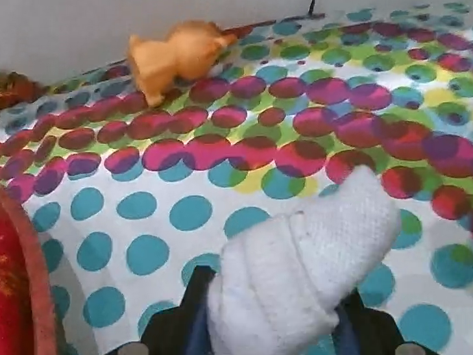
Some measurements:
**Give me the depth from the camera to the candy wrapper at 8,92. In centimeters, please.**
Approx. 33.7 centimeters

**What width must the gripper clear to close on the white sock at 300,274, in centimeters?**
Approx. 3.4 centimeters

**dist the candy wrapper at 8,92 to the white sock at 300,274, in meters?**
Approx. 0.381 meters

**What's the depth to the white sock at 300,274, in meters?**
Approx. 0.094 meters

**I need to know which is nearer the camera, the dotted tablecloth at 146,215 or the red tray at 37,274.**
The red tray

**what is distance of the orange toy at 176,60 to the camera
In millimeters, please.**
Approx. 282 millimeters

